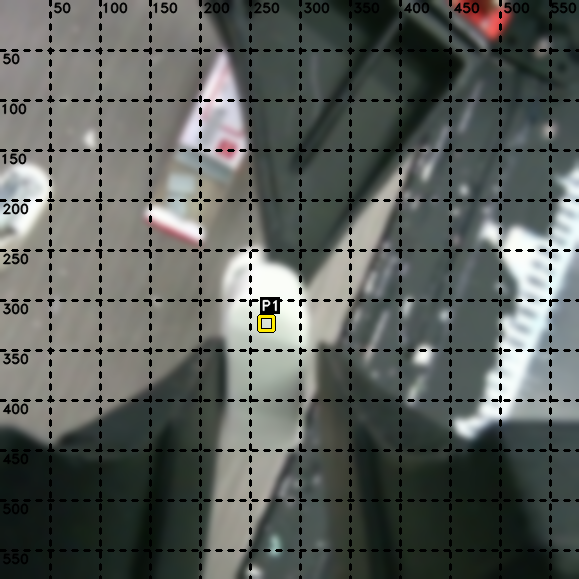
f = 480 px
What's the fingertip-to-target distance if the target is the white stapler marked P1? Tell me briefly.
The fingertips are 2.4cm from the white stapler marked P1.
